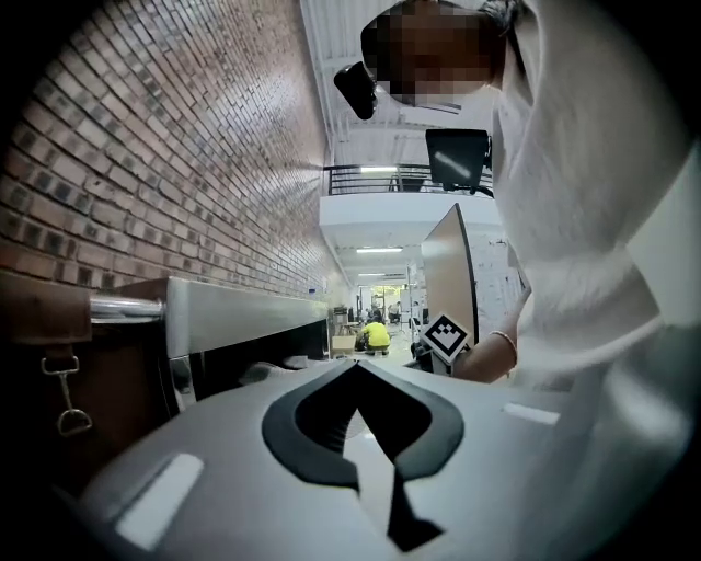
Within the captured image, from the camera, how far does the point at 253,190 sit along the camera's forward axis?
3.152 feet

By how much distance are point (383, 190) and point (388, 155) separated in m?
2.073

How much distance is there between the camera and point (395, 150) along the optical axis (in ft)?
13.104

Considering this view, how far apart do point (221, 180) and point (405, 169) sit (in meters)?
3.619

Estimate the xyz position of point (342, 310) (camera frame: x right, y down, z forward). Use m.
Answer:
(-0.218, 0.692, 3.663)

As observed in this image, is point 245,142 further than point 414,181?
No

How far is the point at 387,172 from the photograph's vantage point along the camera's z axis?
3.183 metres

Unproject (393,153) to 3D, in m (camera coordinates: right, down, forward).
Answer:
(1.222, -3.694, 4.082)

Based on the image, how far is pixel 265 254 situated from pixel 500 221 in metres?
3.950

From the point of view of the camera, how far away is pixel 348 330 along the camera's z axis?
3864 millimetres

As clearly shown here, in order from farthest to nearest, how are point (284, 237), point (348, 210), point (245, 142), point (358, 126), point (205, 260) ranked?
point (358, 126) > point (348, 210) > point (284, 237) > point (245, 142) > point (205, 260)

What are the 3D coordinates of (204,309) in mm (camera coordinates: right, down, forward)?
(-174, 35, 155)

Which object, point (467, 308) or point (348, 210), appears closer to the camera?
point (467, 308)

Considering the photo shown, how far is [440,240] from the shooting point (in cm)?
145.0

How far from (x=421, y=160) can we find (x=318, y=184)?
369.3 centimetres

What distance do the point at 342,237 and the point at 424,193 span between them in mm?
1800

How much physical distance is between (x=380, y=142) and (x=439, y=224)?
13.257 ft

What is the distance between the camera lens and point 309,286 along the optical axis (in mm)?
2219

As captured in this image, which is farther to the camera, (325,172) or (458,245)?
(325,172)

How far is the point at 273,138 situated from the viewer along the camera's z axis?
43.42 inches

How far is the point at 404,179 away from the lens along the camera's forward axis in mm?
3040

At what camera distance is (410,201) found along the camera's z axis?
271.1cm

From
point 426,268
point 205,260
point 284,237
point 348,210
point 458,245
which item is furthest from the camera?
point 348,210
